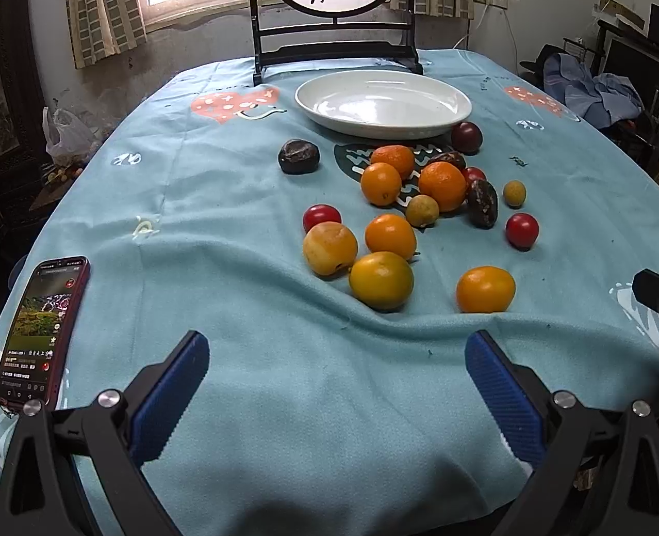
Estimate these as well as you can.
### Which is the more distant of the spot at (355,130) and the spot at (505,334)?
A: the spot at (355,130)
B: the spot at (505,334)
A

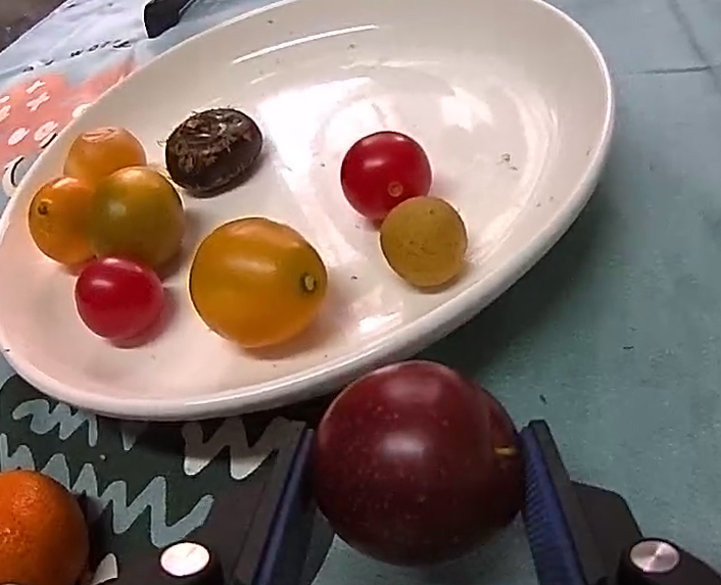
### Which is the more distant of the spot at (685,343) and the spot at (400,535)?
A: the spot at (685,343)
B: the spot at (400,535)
A

